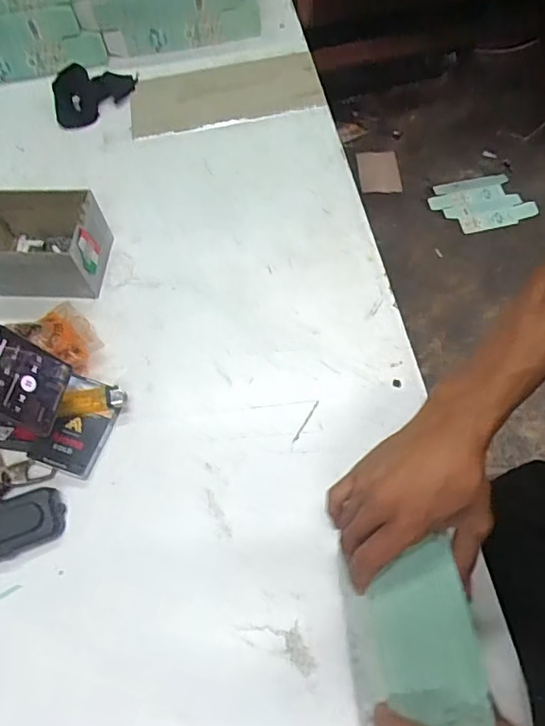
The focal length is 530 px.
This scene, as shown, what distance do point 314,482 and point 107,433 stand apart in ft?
0.724

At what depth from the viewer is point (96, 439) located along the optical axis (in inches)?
21.62

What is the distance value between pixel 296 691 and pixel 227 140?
0.673 m

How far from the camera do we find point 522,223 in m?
1.495

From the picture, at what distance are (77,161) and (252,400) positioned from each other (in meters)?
0.463

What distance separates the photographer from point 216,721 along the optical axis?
0.433 metres

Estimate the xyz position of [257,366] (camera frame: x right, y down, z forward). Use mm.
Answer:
(-16, 4, 580)

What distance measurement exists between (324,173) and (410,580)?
1.751 feet

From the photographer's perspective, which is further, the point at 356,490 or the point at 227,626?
the point at 227,626

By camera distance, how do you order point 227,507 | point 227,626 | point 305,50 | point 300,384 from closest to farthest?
point 227,626 < point 227,507 < point 300,384 < point 305,50

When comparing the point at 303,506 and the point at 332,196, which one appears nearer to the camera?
the point at 303,506

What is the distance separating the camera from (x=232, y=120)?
754mm

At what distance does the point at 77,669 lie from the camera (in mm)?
453

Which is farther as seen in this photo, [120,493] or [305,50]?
[305,50]

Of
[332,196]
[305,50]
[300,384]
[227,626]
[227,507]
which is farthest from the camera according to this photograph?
[305,50]

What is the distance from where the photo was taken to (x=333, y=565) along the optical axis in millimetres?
481

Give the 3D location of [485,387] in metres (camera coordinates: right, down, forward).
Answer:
(0.151, 0.018, 0.377)

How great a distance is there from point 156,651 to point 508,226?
1439 mm

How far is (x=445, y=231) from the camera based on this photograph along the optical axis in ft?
4.975

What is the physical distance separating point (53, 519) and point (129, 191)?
1.439 feet

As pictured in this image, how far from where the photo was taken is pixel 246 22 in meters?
0.867

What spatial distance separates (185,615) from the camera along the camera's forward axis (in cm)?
47.0

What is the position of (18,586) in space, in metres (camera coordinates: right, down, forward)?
(-0.237, 0.209, 0.495)
